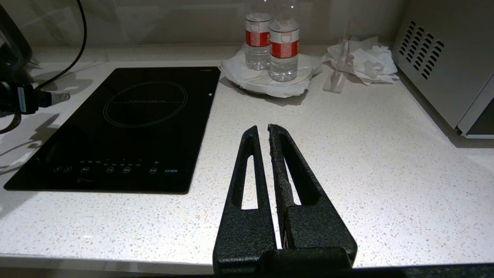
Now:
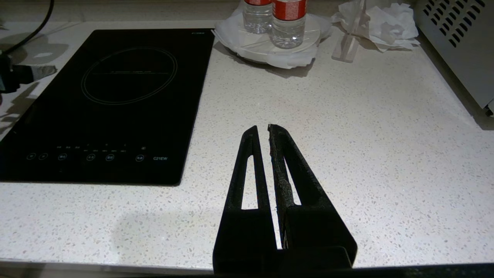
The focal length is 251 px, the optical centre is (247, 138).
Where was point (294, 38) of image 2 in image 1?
[289, 72]
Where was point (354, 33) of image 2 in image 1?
[342, 69]
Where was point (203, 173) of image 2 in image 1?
[209, 183]
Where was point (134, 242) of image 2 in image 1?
[145, 241]
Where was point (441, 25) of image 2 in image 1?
[414, 62]
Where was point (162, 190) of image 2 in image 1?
[172, 197]
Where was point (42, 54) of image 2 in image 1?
[70, 88]
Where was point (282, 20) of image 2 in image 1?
[278, 58]
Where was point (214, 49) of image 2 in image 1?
[220, 83]
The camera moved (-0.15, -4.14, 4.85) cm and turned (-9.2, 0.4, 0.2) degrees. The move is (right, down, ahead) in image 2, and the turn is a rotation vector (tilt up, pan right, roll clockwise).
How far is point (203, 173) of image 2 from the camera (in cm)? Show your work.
Same point in image 1: (209, 183)
Lens distortion: small
With the camera's turn undone = (209, 183) rotated by (9.2, -0.4, -0.2) degrees = (208, 142)
Shift in y = 142 - 173 = -31 px
Pixels from centre = 142 - 138 = 4 px
Depth = (focal length · move down - pixels from centre · move ahead) / shift = (251 · (-4.14) - 4 · 4.85) / (-31) = (-1039.14 - 19.4) / (-31) = -1058.54 / (-31) = 34.1 cm
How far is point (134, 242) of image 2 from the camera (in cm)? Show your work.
Same point in image 1: (145, 241)
Lens distortion: small
With the camera's turn undone = (145, 241) rotated by (9.2, -0.4, -0.2) degrees = (148, 197)
Shift in y = 197 - 242 = -45 px
Pixels from centre = 197 - 138 = 59 px
Depth = (focal length · move down - pixels from centre · move ahead) / shift = (251 · (-4.14) - 59 · 4.85) / (-45) = (-1039.14 - 286.15) / (-45) = -1325.29 / (-45) = 29.5 cm
